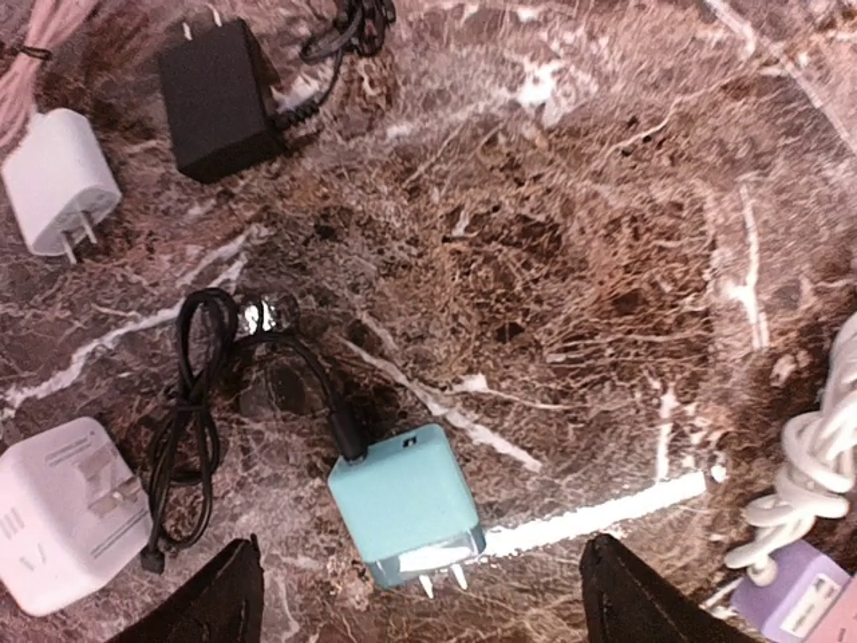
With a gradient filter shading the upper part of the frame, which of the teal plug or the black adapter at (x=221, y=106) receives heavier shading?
The black adapter.
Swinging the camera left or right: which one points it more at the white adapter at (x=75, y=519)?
Left.
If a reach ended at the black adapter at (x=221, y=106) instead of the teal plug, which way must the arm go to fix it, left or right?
Right.
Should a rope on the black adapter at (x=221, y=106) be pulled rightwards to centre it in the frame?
Yes.
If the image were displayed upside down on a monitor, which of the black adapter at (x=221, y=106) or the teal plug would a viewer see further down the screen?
The black adapter.
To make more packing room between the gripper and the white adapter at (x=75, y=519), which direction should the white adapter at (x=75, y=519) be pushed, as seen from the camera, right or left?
Left.
